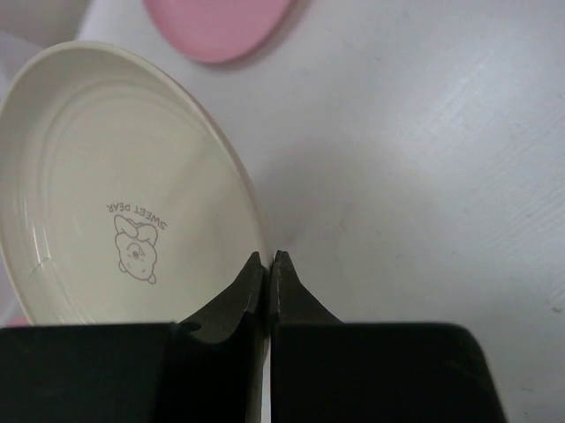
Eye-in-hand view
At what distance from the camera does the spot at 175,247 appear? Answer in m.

around 0.176 meters

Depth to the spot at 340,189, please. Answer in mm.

around 325 millimeters

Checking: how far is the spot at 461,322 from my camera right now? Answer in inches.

around 10.9 inches

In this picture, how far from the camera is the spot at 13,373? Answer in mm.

around 31 millimeters

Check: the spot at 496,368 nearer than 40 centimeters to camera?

yes

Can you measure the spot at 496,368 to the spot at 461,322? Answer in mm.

around 40 millimeters

